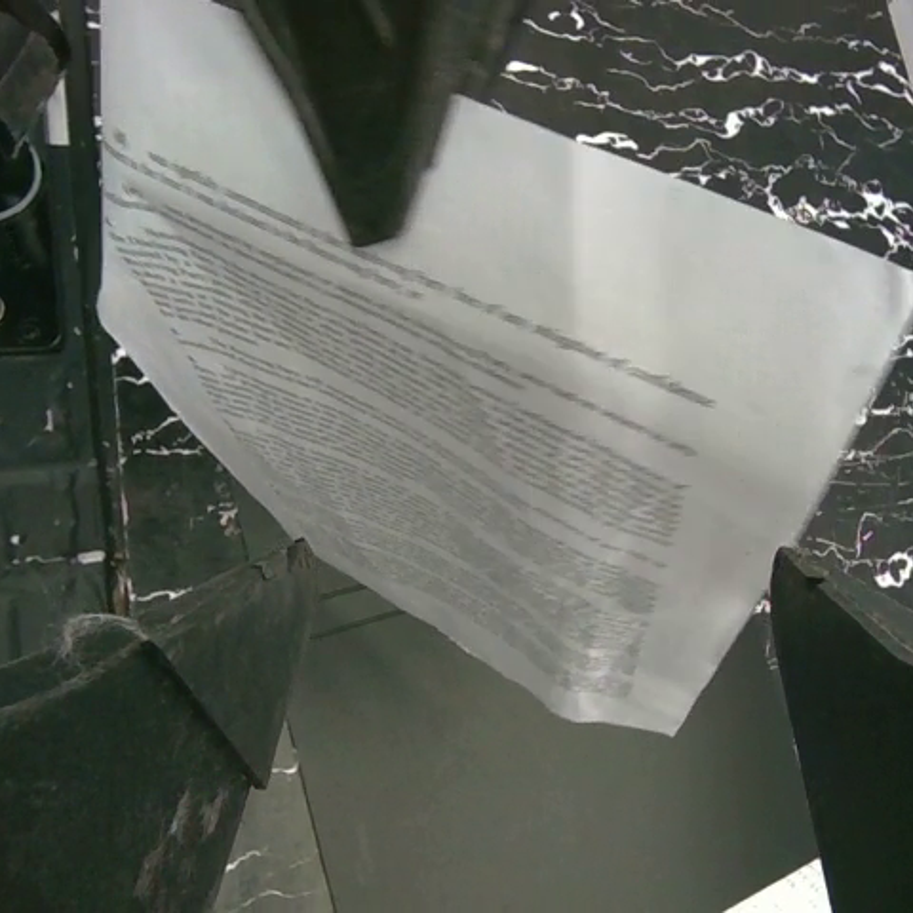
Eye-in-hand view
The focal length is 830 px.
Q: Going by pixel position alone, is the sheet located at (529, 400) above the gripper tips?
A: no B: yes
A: B
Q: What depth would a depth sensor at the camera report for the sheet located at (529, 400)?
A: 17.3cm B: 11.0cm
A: A
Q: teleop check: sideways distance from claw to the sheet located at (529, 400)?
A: Left 0.2cm.
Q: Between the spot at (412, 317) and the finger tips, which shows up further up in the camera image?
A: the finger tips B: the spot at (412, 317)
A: B
